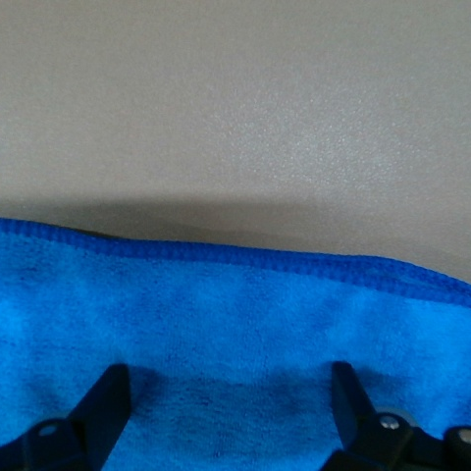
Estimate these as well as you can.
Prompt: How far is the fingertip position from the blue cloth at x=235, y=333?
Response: Distance is 3.6 centimetres.

